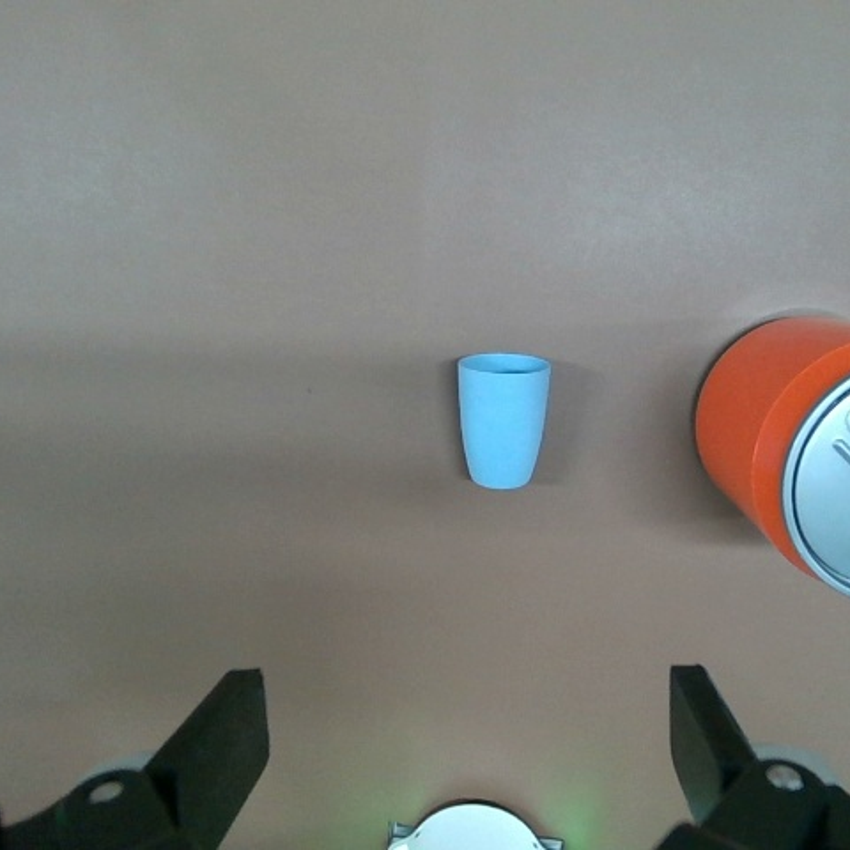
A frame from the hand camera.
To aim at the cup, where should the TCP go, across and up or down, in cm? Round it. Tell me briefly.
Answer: 1 cm right and 2 cm up to line up with the cup.
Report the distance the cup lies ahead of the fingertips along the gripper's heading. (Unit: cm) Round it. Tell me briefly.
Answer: 40 cm or so.
